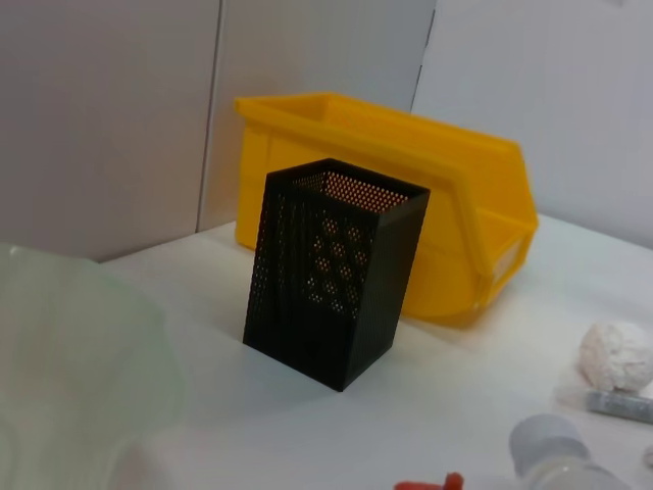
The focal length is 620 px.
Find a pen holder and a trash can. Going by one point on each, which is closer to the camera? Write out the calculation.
Pen holder: pixel (332, 272), depth ≈ 33.2 cm
Trash can: pixel (448, 225), depth ≈ 40.7 cm
Comparison: 33.2 < 40.7
Closer: pen holder
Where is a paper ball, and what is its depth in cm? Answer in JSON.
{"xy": [616, 354], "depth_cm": 38.6}
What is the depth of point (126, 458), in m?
0.277
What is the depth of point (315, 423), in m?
0.322
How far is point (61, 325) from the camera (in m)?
0.304
